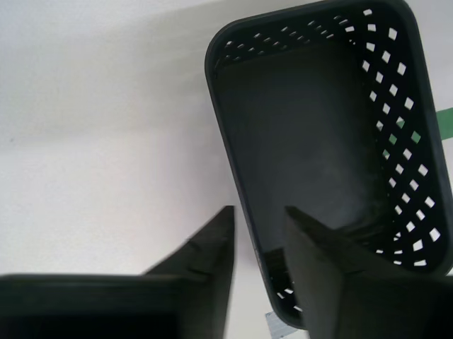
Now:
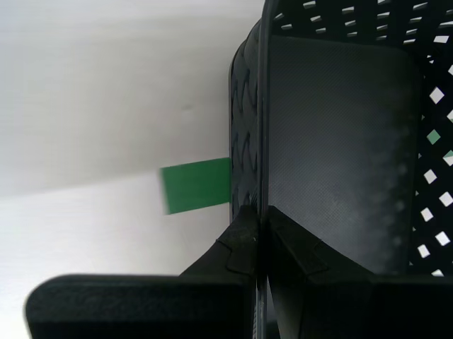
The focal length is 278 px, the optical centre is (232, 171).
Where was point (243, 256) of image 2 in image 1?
on the gripper
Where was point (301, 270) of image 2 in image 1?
on the gripper
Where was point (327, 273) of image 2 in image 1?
on the gripper
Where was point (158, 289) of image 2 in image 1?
on the gripper
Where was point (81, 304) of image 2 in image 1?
on the gripper
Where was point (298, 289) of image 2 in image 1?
on the gripper
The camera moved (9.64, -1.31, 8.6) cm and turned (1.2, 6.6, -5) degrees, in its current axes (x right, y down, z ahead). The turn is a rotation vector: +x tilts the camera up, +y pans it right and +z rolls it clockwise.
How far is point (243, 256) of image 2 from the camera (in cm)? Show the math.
In image 1: it moves with the camera, so can't triangulate
Estimated depth ~ 6.4 cm
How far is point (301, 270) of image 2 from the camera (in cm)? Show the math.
In image 1: it moves with the camera, so can't triangulate
Estimated depth ~ 6.0 cm
